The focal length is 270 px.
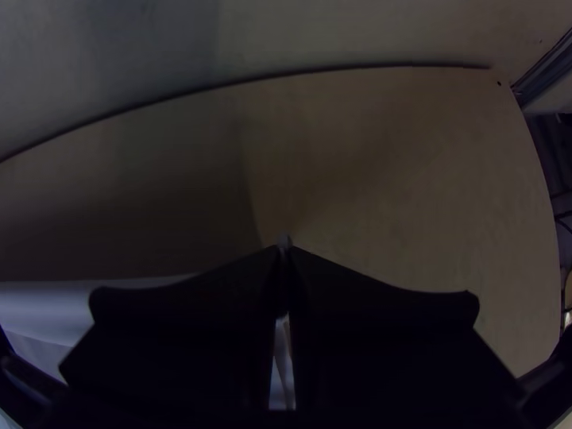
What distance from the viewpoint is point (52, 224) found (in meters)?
0.183

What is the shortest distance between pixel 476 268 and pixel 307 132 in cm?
18.3

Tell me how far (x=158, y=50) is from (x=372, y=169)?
0.188 m

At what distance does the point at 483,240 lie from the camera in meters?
0.191

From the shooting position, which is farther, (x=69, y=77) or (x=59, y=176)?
(x=59, y=176)

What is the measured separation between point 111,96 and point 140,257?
0.480 feet

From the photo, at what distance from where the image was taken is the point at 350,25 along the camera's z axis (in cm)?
17.2

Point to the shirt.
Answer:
(23, 306)

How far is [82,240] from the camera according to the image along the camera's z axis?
0.601 ft

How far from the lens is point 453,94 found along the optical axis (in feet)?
0.686

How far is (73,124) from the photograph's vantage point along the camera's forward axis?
0.205 m

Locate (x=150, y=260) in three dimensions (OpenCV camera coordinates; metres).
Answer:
(-0.100, 0.036, 0.184)

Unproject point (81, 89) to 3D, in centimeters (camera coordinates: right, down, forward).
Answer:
(-18.1, -10.3, 17.1)

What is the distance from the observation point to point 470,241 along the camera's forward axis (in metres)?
0.191

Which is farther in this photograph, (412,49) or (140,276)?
(412,49)

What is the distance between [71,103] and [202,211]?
6.78 inches

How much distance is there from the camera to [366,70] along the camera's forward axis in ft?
0.688
